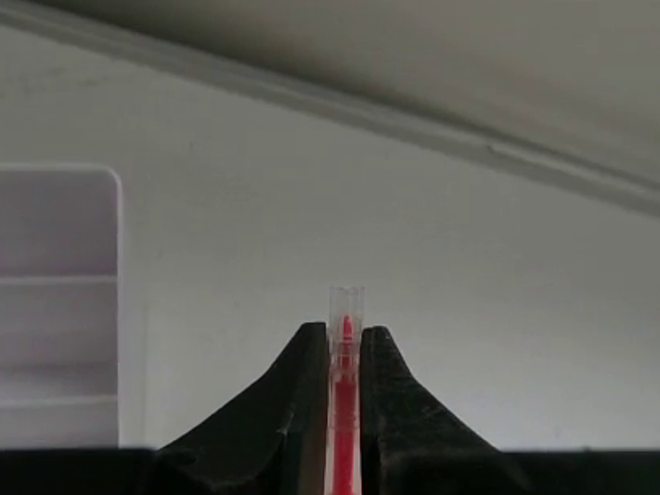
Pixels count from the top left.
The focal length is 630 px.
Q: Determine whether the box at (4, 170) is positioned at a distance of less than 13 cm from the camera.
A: No
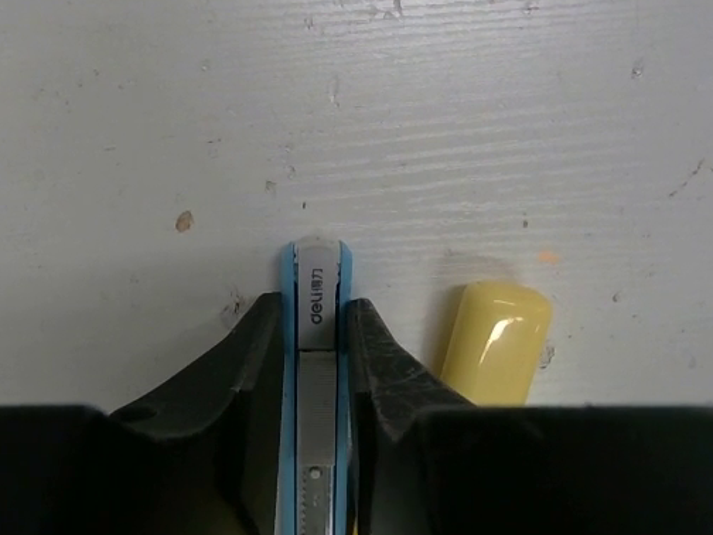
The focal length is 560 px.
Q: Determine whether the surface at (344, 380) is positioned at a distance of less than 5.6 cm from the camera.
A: No
